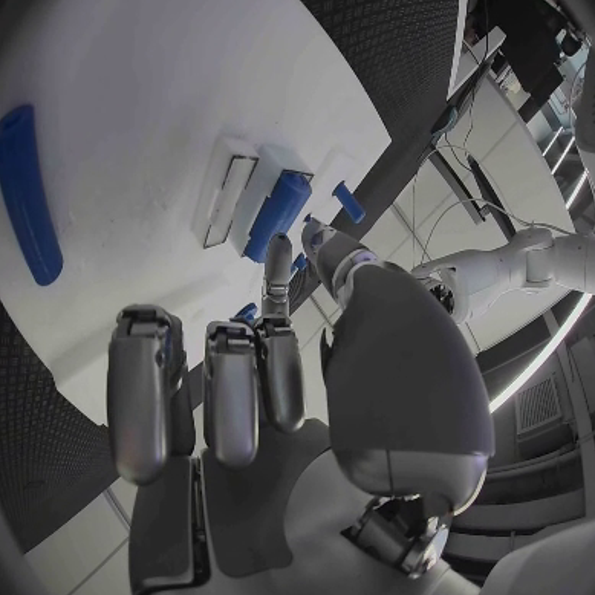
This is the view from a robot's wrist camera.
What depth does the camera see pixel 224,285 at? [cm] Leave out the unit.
20.7

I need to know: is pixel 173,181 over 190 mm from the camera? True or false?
False

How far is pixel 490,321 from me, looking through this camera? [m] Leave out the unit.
1.080

